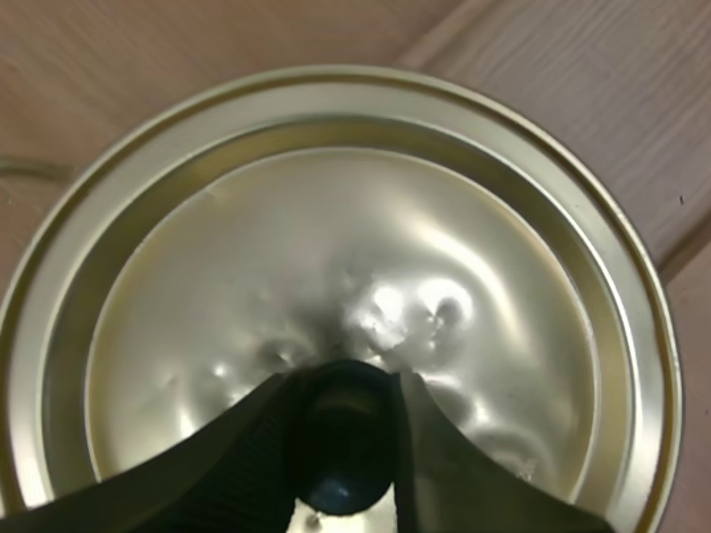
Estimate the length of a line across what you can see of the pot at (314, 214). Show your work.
Physical size: about 17.1 cm
Edge pixels: (14, 279), (672, 325)
Apparent size = sqrt((672 - 14)^2 + (325 - 279)^2) = 660 px
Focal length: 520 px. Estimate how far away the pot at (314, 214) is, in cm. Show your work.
Distance from the camera = focal length * physical size / apparent size = 520 * 17.1 / 660 = 13.5 cm
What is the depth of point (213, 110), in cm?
13.4
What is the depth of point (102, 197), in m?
0.13
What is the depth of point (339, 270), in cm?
14.3
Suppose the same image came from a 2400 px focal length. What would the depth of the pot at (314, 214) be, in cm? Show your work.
Distance from the camera = focal length * physical size / apparent size = 2400 * 17.1 / 660 = 62.2 cm
